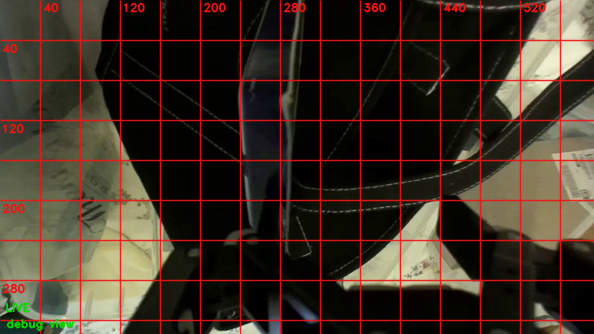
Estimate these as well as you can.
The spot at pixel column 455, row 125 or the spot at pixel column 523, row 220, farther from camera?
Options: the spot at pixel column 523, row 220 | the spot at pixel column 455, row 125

the spot at pixel column 523, row 220

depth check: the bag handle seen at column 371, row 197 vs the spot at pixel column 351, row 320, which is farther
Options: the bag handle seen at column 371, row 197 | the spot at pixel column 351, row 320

the bag handle seen at column 371, row 197

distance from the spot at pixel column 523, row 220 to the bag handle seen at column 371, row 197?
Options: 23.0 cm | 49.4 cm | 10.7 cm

49.4 cm

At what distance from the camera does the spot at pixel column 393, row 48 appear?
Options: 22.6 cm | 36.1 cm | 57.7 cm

22.6 cm

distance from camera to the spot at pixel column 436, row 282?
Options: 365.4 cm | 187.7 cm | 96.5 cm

96.5 cm

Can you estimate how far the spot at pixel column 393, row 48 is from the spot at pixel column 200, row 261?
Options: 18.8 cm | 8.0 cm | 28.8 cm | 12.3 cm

18.8 cm

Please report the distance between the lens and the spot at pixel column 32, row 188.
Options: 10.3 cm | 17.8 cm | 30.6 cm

30.6 cm

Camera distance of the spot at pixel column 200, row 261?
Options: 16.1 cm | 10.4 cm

10.4 cm

